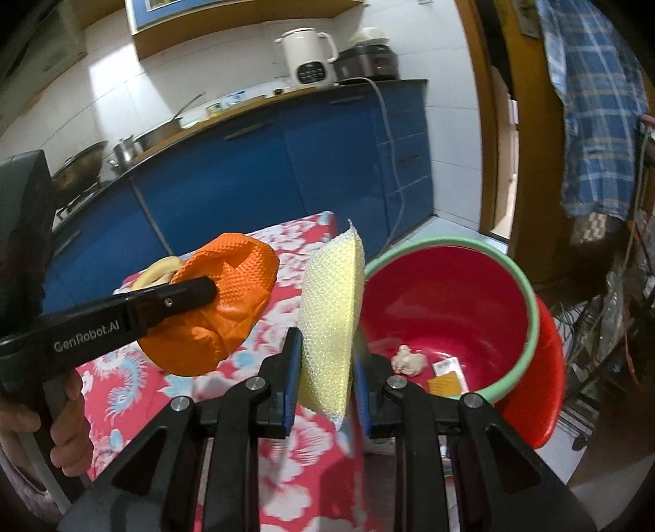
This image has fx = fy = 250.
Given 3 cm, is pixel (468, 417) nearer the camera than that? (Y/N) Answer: N
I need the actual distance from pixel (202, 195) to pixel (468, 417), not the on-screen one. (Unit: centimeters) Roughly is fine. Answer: 75 cm
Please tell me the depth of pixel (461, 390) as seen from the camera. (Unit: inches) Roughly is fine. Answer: 14 in
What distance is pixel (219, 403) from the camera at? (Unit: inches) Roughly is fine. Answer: 3 in
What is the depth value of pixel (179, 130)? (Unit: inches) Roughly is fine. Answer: 28 in
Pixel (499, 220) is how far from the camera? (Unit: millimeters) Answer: 1088 mm
